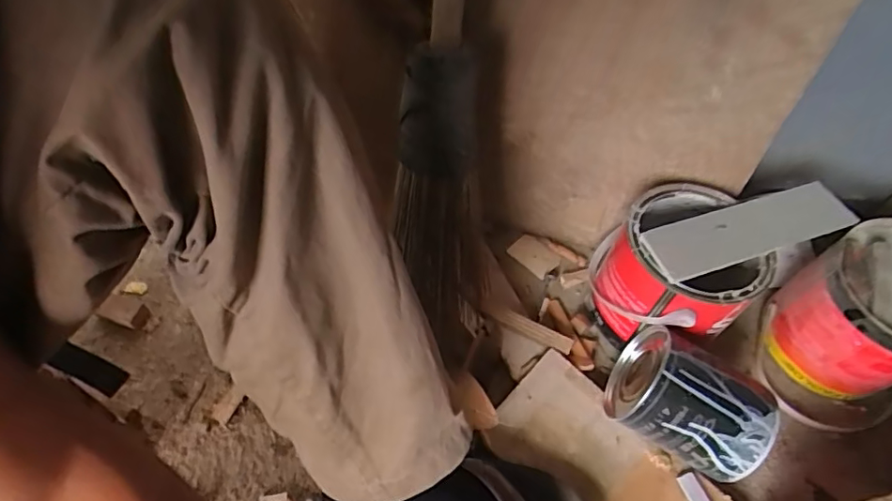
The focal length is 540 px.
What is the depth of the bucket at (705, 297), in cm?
61.8
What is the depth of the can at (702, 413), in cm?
54.6
